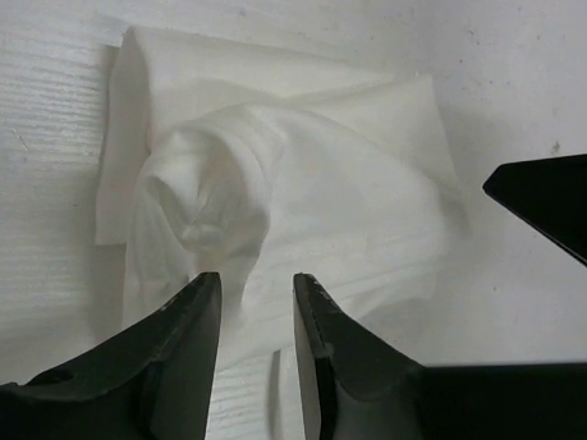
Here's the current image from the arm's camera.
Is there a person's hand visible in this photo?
No, none is visible.

does the point at <513, 77> exceed 200mm in distance from the camera
Yes or no?
yes

How far from the camera would you say the point at <134, 221> is?
152mm or so.

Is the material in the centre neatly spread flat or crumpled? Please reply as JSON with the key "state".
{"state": "crumpled"}

Can you tell how far the clothes at <293, 184> is from the camera?
Maybe 177mm.

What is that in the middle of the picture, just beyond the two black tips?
It is a piece of white fabric.

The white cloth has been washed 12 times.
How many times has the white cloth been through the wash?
The white cloth has been washed 12 times.

